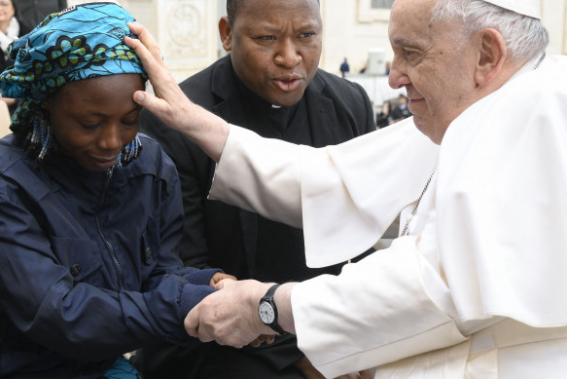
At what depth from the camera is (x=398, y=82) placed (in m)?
2.32

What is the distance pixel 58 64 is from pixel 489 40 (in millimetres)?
955

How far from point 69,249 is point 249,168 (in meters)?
0.65

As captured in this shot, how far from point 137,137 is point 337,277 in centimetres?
67

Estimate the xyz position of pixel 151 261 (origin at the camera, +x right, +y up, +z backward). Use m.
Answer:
(-0.33, -0.18, -2.45)

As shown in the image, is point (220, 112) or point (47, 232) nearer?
point (47, 232)

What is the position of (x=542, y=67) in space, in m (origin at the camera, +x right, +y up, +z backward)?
(0.57, 0.27, -2.13)

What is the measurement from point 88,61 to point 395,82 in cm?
71

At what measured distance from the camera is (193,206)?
289cm

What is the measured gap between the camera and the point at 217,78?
10.0 ft

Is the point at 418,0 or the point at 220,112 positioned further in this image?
the point at 220,112

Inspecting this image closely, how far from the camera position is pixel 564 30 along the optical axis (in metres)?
28.8

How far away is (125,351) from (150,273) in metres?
0.26

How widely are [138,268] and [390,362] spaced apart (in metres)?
0.69

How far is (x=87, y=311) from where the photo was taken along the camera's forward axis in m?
2.15

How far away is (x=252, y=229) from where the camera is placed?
2.92 meters

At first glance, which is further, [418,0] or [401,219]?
[401,219]

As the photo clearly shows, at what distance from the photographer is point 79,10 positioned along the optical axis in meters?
2.26

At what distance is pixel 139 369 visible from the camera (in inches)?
113

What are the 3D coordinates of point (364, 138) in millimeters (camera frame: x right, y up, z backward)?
(230, 144, -2791)

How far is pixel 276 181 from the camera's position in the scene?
276cm
